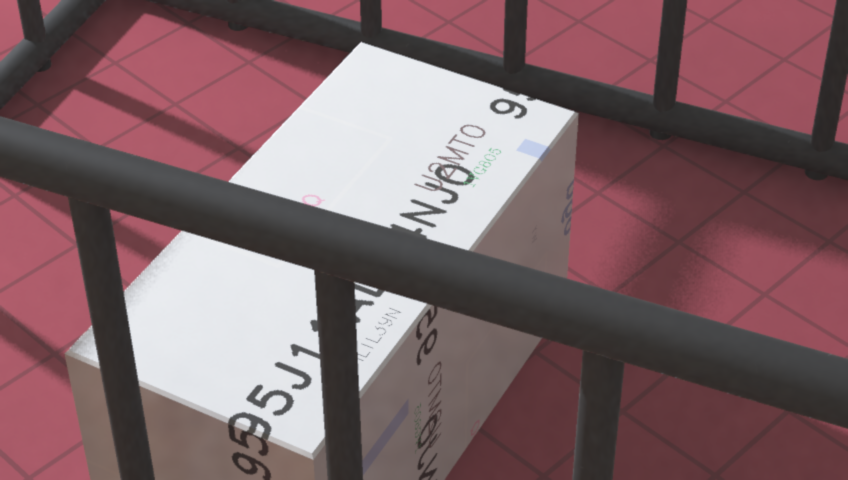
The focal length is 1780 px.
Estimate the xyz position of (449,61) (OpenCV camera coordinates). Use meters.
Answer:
(0.008, -0.057, 0.567)

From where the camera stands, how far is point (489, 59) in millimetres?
564

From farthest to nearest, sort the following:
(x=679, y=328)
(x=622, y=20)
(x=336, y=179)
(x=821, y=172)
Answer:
(x=622, y=20) → (x=821, y=172) → (x=336, y=179) → (x=679, y=328)

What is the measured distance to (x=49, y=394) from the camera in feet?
1.563

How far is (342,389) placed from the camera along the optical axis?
12.79 inches

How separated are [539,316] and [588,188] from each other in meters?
0.252

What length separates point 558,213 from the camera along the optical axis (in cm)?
46.6

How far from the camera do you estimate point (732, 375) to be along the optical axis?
0.279 metres

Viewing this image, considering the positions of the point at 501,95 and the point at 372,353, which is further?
the point at 501,95

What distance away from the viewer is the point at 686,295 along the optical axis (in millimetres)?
503

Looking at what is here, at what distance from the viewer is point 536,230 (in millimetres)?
454

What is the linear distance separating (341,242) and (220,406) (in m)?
0.093

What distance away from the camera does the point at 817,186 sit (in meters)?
0.537

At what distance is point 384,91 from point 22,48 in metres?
0.163

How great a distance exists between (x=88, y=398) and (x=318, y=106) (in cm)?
10.1

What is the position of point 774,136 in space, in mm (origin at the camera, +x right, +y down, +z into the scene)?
(105, -31, 536)

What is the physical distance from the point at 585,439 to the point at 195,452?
0.116m

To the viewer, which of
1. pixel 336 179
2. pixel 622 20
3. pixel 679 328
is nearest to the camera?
pixel 679 328

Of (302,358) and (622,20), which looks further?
(622,20)

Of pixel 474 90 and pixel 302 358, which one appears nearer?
pixel 302 358

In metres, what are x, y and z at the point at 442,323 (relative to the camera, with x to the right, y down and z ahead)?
(0.004, 0.019, 0.413)

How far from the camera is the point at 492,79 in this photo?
1.848 feet

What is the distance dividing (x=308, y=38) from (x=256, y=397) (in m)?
0.225
